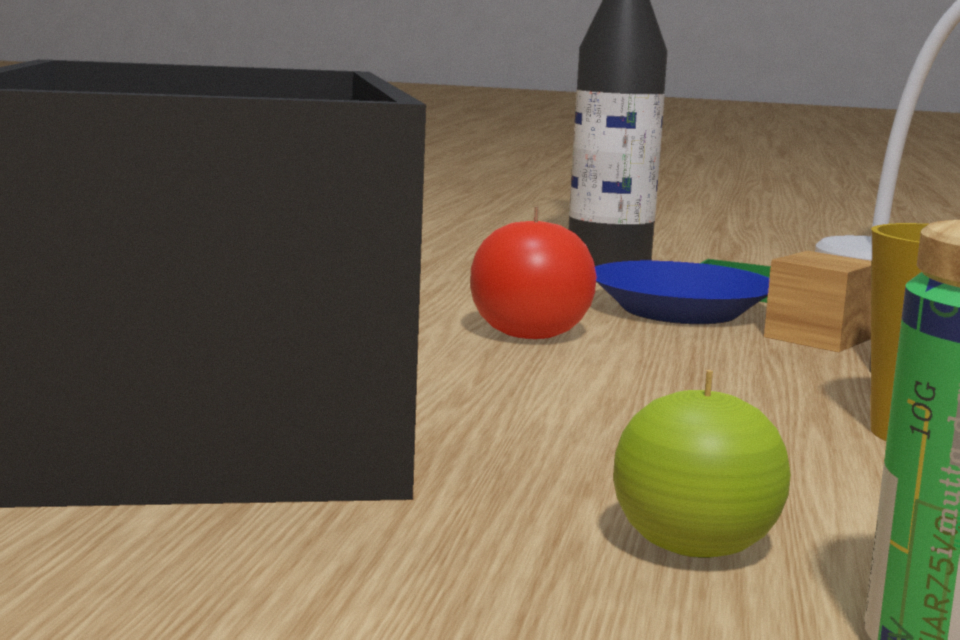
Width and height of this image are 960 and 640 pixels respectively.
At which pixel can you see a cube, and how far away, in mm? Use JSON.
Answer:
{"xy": [819, 300], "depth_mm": 843}

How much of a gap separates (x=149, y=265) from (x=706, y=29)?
3620 mm

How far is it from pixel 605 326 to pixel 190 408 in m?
0.417

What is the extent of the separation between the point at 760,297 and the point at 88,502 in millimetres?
522

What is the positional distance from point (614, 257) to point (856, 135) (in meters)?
1.820

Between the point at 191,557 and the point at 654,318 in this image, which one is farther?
the point at 654,318

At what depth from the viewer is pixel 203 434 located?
52.7 cm

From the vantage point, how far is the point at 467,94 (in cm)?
362.6

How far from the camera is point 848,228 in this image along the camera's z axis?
1.391m

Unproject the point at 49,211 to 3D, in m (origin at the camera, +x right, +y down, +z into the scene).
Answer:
(-0.169, -0.043, 0.496)

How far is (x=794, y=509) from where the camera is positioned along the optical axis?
558mm

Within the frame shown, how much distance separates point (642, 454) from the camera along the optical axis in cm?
48.4

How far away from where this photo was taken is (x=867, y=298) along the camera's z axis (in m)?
0.861

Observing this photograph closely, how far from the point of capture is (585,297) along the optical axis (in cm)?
81.5

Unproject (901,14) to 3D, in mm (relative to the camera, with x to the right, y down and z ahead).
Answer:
(1265, -917, 3792)

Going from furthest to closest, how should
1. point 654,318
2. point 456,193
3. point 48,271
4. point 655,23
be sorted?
point 456,193
point 655,23
point 654,318
point 48,271

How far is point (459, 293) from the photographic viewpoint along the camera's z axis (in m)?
0.970

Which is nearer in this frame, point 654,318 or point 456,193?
point 654,318
